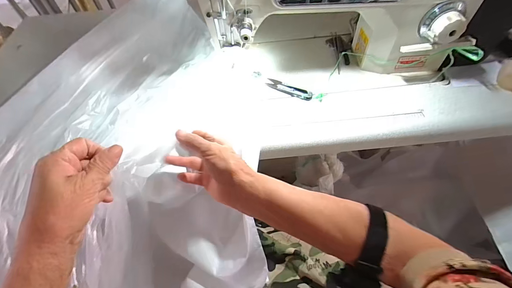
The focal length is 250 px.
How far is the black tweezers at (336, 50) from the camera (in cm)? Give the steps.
Edge pixels: (328, 38), (339, 74)
Actual size parallel to the image plane ≈ 7.6 cm
Apparent size = √((339 − 328)² + (74 − 38)²) = 38 px
Distance = focal length × actual size ÷ apparent size = 250 × 7.6 ÷ 38 = 50.0 cm
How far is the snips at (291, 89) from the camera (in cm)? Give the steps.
Edge pixels: (266, 82), (312, 98)
Actual size parallel to the image plane ≈ 9.0 cm
Apparent size = √((312 − 266)² + (98 − 82)²) = 49 px
Distance = focal length × actual size ÷ apparent size = 250 × 9.0 ÷ 49 = 45.9 cm
